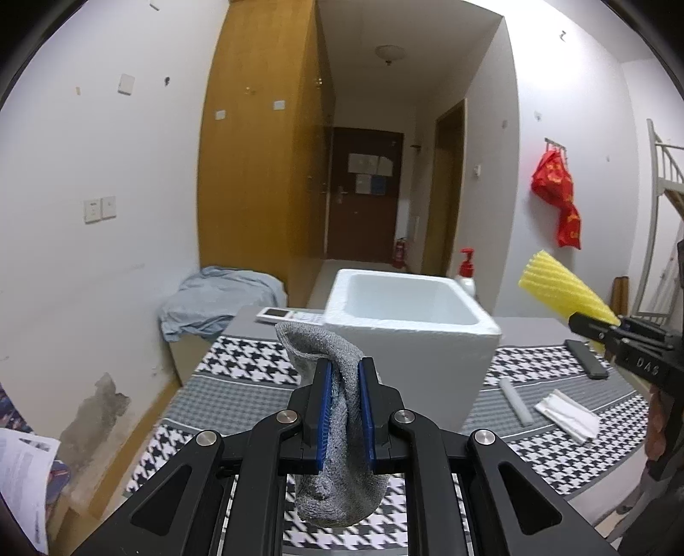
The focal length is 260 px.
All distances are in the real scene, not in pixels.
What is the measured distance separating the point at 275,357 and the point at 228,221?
4.026 ft

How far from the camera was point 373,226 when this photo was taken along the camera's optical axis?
12.688 ft

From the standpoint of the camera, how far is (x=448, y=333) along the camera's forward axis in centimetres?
22.2

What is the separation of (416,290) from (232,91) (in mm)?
1573

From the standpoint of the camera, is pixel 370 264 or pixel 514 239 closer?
pixel 514 239

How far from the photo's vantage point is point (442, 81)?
2029 mm

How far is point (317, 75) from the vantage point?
151.7 cm

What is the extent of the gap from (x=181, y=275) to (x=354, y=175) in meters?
3.053

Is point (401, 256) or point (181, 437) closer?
point (181, 437)

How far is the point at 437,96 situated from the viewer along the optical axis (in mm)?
2258

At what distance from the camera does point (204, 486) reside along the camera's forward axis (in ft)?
0.145

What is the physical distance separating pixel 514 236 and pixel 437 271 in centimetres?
166.9

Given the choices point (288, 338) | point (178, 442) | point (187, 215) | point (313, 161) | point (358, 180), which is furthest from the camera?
point (358, 180)

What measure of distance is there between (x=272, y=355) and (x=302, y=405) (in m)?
0.385

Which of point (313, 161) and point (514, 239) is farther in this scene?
point (313, 161)

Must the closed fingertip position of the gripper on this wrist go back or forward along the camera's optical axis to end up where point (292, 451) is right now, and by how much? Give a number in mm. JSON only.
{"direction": "back", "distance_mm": 67}

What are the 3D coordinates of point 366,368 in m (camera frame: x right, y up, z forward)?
(0.009, -0.029, 0.104)

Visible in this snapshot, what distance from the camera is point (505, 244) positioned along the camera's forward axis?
4.403 ft

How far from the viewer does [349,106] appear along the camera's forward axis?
3.179 metres

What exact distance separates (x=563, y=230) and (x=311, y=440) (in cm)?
182.4

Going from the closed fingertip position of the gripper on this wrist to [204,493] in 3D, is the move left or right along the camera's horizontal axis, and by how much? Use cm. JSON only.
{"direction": "left", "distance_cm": 3.3}

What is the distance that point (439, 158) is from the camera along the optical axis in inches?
97.24

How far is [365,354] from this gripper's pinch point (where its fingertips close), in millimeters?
106

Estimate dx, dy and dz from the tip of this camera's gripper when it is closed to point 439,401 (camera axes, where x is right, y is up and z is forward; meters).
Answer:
(0.101, -0.075, 0.121)

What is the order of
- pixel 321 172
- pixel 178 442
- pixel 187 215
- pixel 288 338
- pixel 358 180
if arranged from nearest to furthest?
pixel 288 338 < pixel 178 442 < pixel 187 215 < pixel 321 172 < pixel 358 180

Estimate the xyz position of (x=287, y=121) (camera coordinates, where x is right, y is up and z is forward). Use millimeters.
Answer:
(-307, 952, 1171)

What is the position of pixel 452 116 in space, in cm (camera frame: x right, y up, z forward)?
(104.4, 175.3, 194.8)
